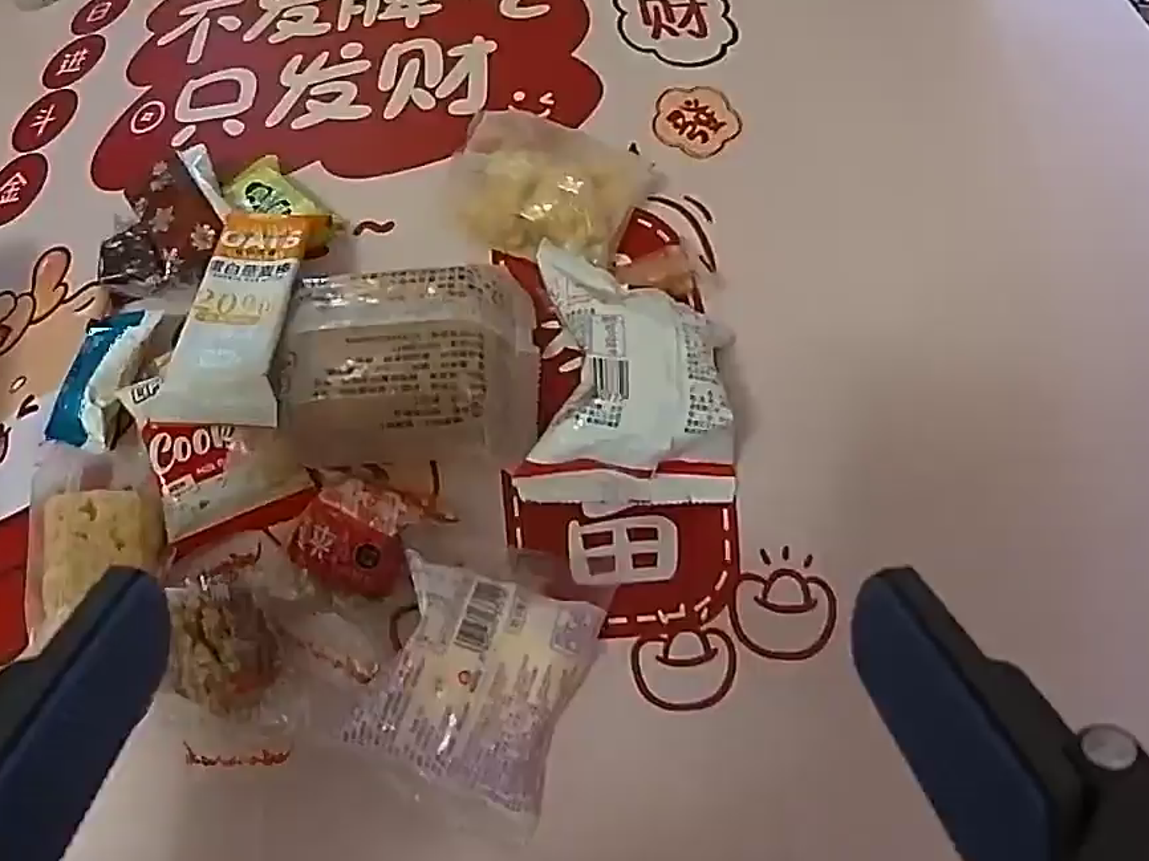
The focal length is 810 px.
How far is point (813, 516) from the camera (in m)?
0.300
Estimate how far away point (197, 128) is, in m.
0.457
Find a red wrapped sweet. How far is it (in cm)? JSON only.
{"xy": [352, 539], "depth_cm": 28.0}
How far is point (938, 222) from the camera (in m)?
0.370
